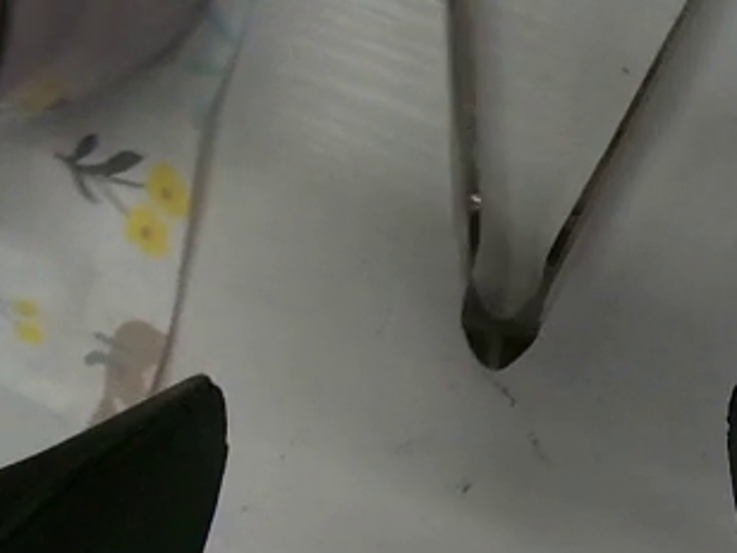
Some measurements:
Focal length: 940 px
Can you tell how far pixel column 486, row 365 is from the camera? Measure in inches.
About 9.8in from the camera.
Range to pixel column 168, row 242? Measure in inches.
10.3in or so.
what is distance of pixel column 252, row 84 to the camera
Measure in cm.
Pixel column 252, row 84 sits about 23.6cm away.
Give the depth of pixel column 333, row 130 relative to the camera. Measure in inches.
9.2in, roughly.
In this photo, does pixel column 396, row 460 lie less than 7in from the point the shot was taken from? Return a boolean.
False
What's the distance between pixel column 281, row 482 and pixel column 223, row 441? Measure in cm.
Looks like 13.1cm.
